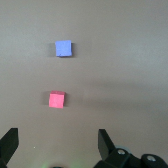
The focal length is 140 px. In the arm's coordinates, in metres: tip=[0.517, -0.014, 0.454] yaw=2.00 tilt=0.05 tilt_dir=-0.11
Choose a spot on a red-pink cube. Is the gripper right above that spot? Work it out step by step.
Red-pink cube: pixel (57, 99)
Going straight down, the gripper lands at: (67, 85)
Gap right in the image ≈ -0.040 m
Gap up in the image ≈ -0.050 m
Image right, in the arm's axes = (cos(yaw), sin(yaw)) = (cos(2.00), sin(2.00)) = (-0.416, 0.909)
Image up, in the arm's axes = (-sin(yaw), cos(yaw)) = (-0.909, -0.416)
Move = gap right × image right + gap up × image up = -0.040 × (-0.416, 0.909) + (-0.050) × (-0.909, -0.416) = (0.062, -0.016) m
Goal = tip + move = (0.517, -0.014) + (0.062, -0.016) = (0.579, -0.030) m
Distance to move = √(0.062² + (-0.016)²) = 0.064 m
Lined up (within 0.02 m)? 0.064 ≥ 0.02, so no
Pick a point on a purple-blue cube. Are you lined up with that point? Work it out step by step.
Purple-blue cube: pixel (63, 48)
Going straight down, the gripper lands at: (67, 85)
Gap right in the image ≈ -0.010 m
Gap up in the image ≈ 0.160 m
Image right, in the arm's axes = (cos(yaw), sin(yaw)) = (cos(2.00), sin(2.00)) = (-0.416, 0.909)
Image up, in the arm's axes = (-sin(yaw), cos(yaw)) = (-0.909, -0.416)
Move = gap right × image right + gap up × image up = -0.010 × (-0.416, 0.909) + 0.160 × (-0.909, -0.416) = (-0.141, -0.076) m
Goal = tip + move = (0.517, -0.014) + (-0.141, -0.076) = (0.376, -0.090) m
Distance to move = √((-0.141)² + (-0.076)²) = 0.160 m
Lined up (within 0.02 m)? 0.160 ≥ 0.02, so no
